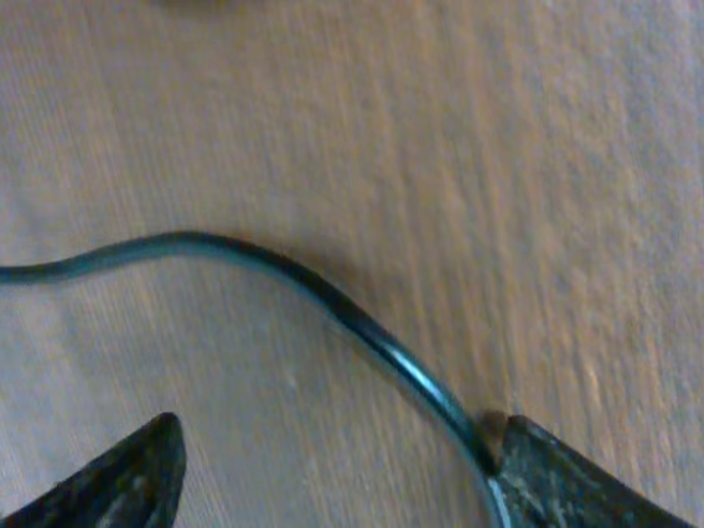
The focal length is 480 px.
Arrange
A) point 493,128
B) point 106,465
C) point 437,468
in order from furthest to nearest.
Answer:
point 437,468, point 493,128, point 106,465

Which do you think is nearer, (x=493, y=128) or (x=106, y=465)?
(x=106, y=465)

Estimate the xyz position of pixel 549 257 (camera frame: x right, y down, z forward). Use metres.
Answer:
(0.038, -0.001, 0.092)

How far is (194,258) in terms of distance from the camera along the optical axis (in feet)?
0.423

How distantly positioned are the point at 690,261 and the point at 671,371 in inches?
0.83

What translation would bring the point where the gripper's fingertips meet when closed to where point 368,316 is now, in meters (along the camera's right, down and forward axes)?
(0.006, -0.023, 0.016)

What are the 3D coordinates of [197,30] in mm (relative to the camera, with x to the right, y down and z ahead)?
(-37, -55, 112)

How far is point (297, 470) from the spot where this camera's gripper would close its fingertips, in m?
0.046

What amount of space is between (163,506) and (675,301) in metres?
0.098

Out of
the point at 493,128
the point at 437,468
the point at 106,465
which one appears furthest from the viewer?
the point at 437,468

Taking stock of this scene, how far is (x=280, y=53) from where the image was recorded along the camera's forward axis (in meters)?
0.104

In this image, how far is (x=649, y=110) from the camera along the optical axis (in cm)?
8.0

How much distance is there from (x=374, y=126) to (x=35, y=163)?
113 mm

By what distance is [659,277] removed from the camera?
85 mm

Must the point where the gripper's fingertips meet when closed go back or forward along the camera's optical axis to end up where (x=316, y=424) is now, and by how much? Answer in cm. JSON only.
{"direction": "forward", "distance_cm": 3.1}

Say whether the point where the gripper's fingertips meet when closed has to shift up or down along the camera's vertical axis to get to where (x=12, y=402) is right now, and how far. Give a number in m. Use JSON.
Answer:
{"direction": "down", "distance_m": 0.020}

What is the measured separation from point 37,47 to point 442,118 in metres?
0.120

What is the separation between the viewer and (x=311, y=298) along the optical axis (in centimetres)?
11.4

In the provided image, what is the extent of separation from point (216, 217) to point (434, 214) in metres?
0.057

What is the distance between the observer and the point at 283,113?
0.353ft

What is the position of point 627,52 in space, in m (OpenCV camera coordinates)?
(0.046, -0.035, 0.079)

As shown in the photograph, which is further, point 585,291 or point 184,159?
point 184,159

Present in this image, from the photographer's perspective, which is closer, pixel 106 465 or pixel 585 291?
pixel 106 465

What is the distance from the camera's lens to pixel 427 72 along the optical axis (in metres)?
0.093

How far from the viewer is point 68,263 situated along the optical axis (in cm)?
15.1

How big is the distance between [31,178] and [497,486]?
0.161 m

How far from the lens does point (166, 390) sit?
14.7 centimetres
